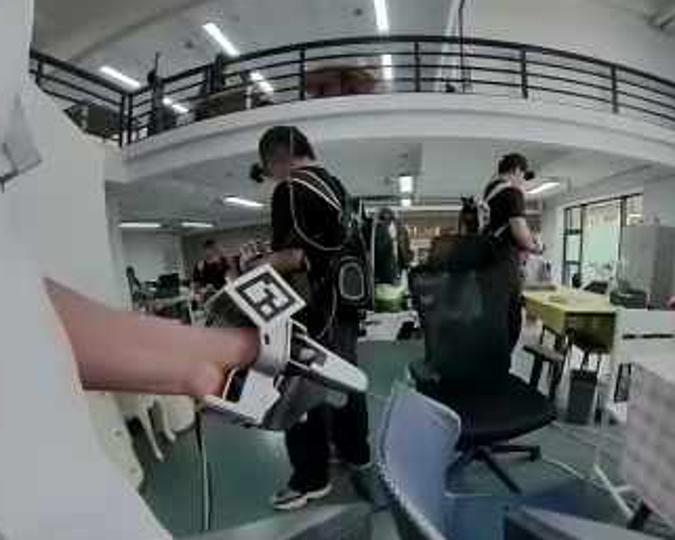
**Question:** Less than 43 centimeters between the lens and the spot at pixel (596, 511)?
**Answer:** No

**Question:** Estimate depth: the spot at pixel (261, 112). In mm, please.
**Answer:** About 3923 millimeters

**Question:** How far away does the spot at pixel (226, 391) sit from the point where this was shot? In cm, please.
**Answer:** About 31.0 centimeters

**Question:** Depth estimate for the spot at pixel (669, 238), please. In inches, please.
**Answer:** About 123.5 inches

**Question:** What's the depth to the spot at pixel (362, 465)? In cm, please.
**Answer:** About 145.9 centimeters

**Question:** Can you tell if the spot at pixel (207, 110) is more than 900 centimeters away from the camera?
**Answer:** No

